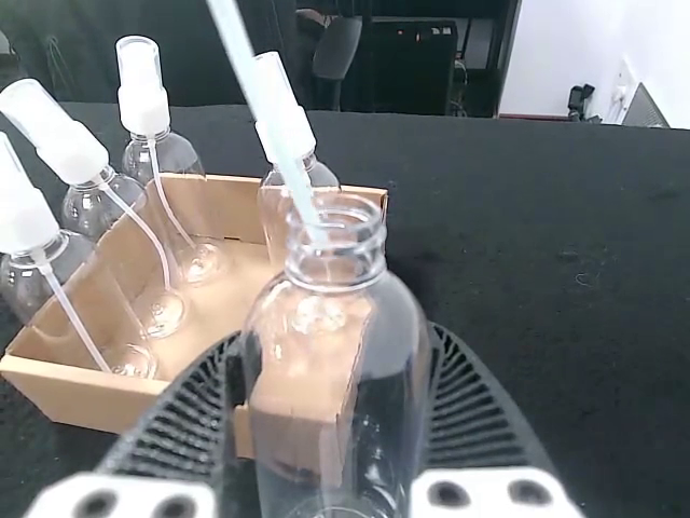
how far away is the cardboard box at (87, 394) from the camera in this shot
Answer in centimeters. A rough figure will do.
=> 21
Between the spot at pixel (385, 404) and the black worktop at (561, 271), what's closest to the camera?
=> spot at pixel (385, 404)
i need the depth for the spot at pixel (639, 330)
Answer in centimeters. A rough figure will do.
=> 26
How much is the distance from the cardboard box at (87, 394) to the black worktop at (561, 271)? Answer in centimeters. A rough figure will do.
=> 26
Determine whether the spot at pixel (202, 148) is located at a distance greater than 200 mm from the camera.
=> Yep.
